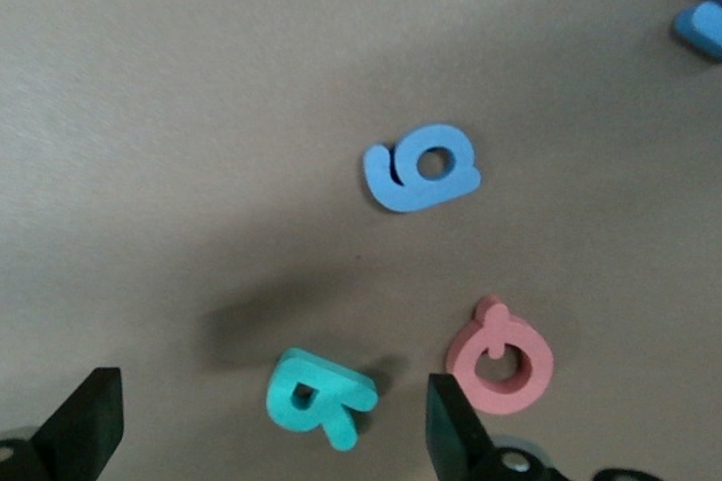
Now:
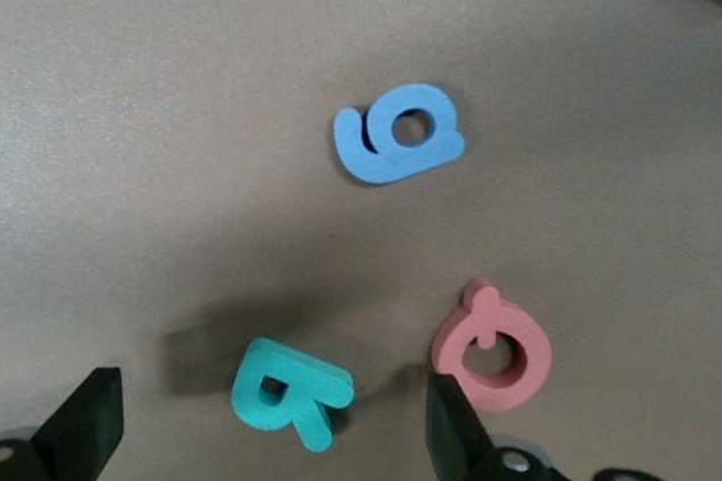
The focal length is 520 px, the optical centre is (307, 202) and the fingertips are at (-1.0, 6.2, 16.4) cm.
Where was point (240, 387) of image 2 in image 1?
[274, 393]
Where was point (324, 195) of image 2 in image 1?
[351, 220]
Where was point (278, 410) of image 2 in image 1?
[308, 414]
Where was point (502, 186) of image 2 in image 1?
[511, 214]
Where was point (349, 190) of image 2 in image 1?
[375, 216]
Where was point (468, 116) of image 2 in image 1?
[483, 153]
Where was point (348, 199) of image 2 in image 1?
[373, 224]
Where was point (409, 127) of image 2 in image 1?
[431, 162]
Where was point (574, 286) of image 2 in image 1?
[575, 305]
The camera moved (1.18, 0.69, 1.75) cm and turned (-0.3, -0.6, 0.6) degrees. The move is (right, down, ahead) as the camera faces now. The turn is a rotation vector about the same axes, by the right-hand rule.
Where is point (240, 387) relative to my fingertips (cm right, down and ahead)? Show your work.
In image 1: (274, 393)
Lens distortion: small
Corrected for the turn = (274, 393) rotated by (0.3, 0.6, -0.6) degrees = (282, 390)
Disparity in x = 282 - 240 = 42 px
Pixels from centre = 282 - 307 = -25 px
Depth = (focal length × move right - pixels from centre × move ahead) / disparity = (520 × 1.18 - (-25) × 1.75) / 42 = (613.6 - (-43.75)) / 42 = 657.35 / 42 = 15.7 cm
Right of the camera = (x - centre x) × depth / focal length = (240 - 307) × 15.7 / 520 = -2.0 cm
Down from the camera = (y - centre y) × depth / focal length = (387 - 202) × 15.7 / 520 = 5.6 cm
Offset = (right, down, depth) - fingertips = (-2.0, 5.6, 15.7) - (-1.0, 6.2, 16.4) = (-1.0, -0.6, -0.7) cm
Between the fingers? yes
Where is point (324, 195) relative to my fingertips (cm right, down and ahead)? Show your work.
In image 1: (351, 220)
Lens distortion: small
Corrected for the turn = (351, 220) rotated by (0.3, 0.6, -0.6) degrees = (357, 217)
Disparity in x = 357 - 324 = 33 px
Pixels from centre = 357 - 307 = 50 px
Depth = (focal length × move right - pixels from centre × move ahead) / disparity = (520 × 1.18 - 50 × 1.75) / 33 = (613.6 - 87.5) / 33 = 526.1 / 33 = 15.9 cm
Right of the camera = (x - centre x) × depth / focal length = (324 - 307) × 15.9 / 520 = 0.5 cm
Down from the camera = (y - centre y) × depth / focal length = (195 - 202) × 15.9 / 520 = -0.2 cm
Offset = (right, down, depth) - fingertips = (0.5, -0.2, 15.9) - (-1.0, 6.2, 16.4) = (1.5, -6.4, -0.5) cm
Between the fingers? no
